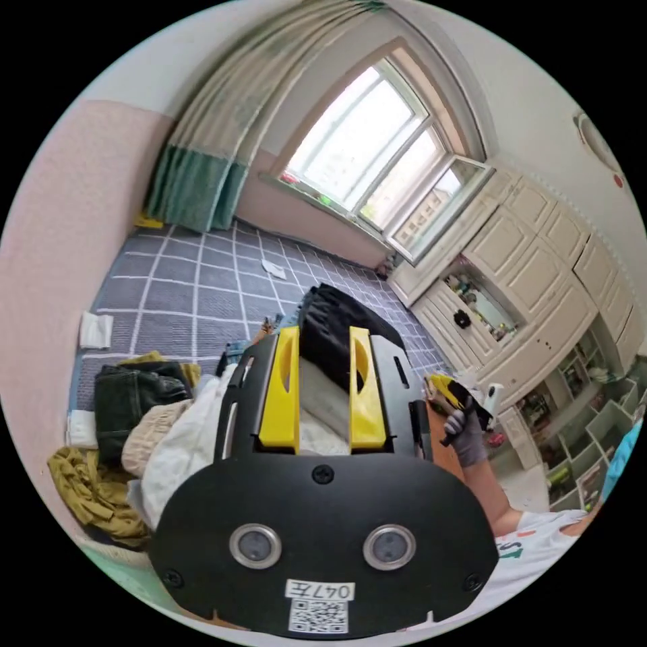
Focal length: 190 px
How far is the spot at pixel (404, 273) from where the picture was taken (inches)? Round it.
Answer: 131 in
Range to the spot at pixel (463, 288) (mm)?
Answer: 2824 mm
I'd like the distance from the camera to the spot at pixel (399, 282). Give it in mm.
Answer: 3395 mm
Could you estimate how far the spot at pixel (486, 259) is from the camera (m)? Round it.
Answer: 2.33 m
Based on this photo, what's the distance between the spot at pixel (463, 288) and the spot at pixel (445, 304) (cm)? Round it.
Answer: 52 cm
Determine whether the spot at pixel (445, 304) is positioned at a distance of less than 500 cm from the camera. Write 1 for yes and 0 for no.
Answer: 1
